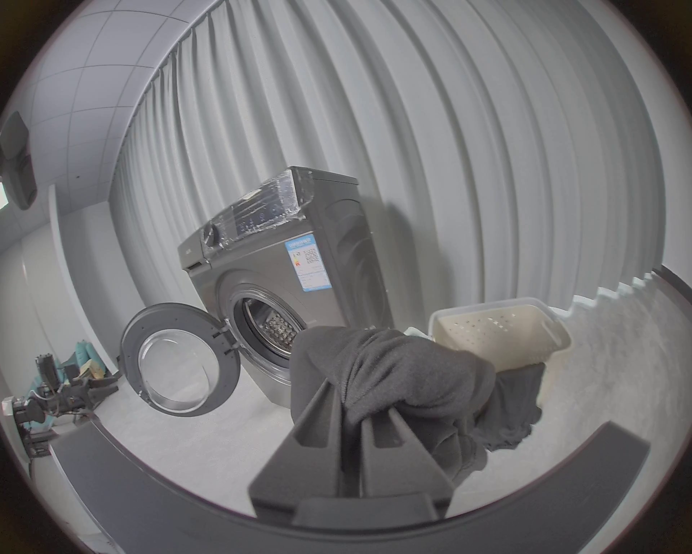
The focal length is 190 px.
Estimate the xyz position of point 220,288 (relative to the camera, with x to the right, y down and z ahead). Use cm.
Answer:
(-41.5, 3.7, 53.8)

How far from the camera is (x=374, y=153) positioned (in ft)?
2.413

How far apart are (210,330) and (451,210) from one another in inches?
41.69

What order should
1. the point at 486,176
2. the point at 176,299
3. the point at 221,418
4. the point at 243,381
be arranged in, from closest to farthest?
1. the point at 486,176
2. the point at 221,418
3. the point at 243,381
4. the point at 176,299

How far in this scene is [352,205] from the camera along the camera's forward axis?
55.9 cm

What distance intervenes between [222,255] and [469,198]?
2.949 feet

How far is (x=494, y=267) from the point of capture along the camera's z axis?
75.1 cm

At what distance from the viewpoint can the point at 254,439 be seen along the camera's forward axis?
0.627 meters

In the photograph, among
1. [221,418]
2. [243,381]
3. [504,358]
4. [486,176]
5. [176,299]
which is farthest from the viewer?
[176,299]

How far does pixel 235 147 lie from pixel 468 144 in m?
1.196

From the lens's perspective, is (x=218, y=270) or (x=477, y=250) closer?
(x=218, y=270)

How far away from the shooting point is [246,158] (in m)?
0.884

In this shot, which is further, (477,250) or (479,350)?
(477,250)

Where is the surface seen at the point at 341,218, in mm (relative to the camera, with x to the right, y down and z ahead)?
(-15, -146, 459)

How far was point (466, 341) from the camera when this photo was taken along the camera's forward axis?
0.590m

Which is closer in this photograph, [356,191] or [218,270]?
[218,270]

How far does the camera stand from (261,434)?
0.650 metres

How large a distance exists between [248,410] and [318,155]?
1351mm

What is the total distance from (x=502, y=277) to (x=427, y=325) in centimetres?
44.5

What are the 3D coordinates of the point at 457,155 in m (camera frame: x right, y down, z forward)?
(0.430, -0.472, 0.590)

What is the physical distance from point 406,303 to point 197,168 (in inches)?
63.83

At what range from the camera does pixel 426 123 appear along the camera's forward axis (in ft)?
2.002

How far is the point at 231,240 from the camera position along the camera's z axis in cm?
40.4
